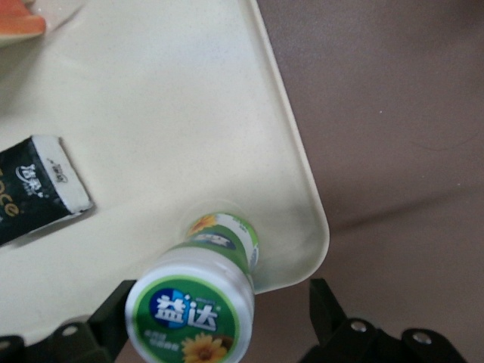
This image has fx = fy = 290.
from the fingertips, is the black packet under 22 cm away
Format: JSON
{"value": true}
How far left/right, up/down and in/out from the fingertips is the sandwich, in cm? Format: JSON Positive means right and up and forward.
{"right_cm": -12.4, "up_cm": 14.6, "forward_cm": 3.5}
How should I move, left or right, to get my gripper in line with the tray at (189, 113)? Format: JSON
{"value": "left"}
What's the image-vertical offset of the tray from the gripper's line in the wrist camera, in cm? Format: JSON Use signs: + is up.
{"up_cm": 9.2}
What lateral offset do the fingertips have to make up to be aligned with the green gum, in cm? Format: JSON Use signs: + is right.
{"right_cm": -0.9}
